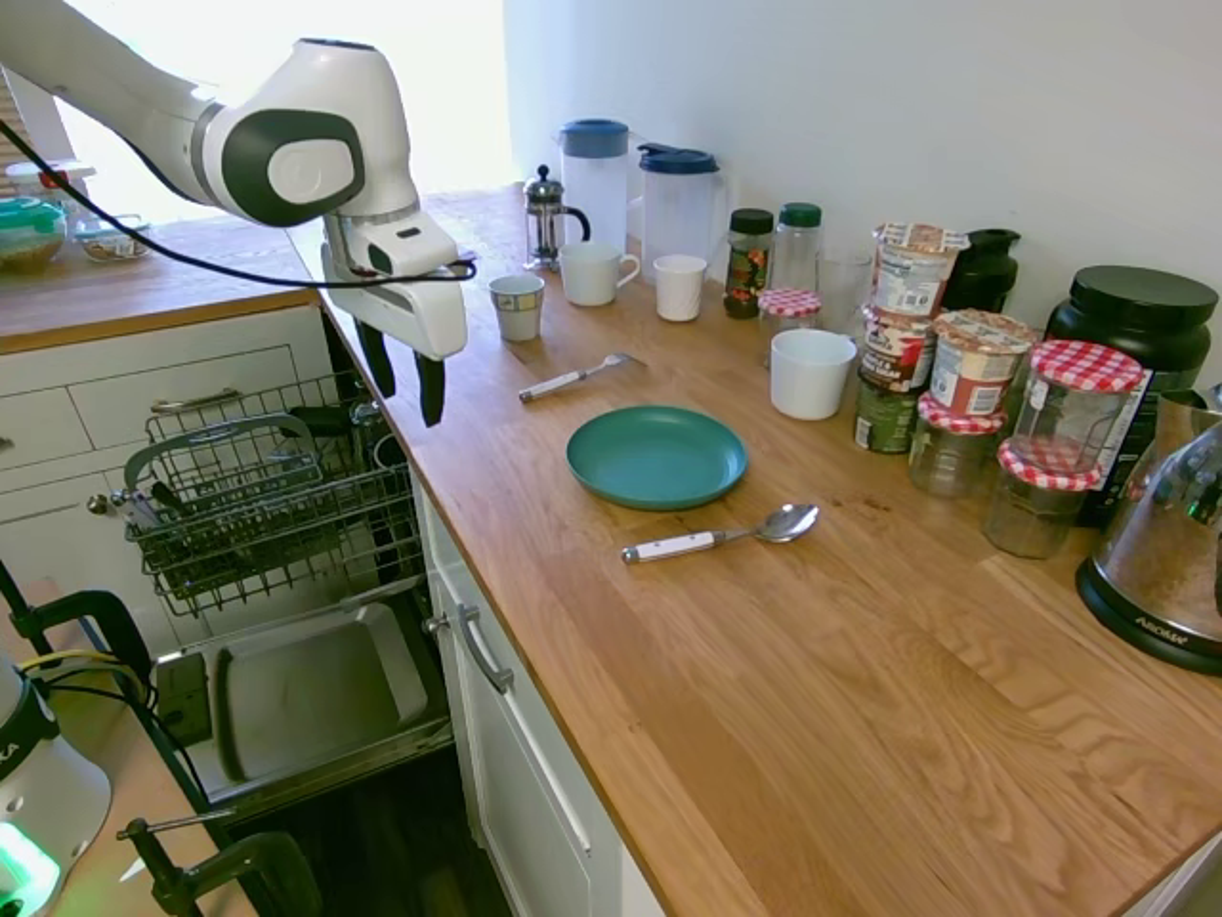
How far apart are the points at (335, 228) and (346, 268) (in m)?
0.085
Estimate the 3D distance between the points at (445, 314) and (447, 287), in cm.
2.3
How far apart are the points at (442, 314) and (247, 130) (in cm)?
19.9
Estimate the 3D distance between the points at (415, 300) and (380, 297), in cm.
7.7
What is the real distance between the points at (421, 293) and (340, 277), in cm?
15.2
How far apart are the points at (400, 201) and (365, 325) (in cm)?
16.3
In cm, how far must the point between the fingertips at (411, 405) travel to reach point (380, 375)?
4.8
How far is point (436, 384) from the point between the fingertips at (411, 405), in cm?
7.3
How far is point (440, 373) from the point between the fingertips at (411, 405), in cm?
8.2
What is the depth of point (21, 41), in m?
0.486
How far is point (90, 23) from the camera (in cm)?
52.8
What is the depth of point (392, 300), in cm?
69.1
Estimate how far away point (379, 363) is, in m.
0.794
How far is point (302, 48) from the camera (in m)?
0.570
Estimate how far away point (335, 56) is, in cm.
57.1
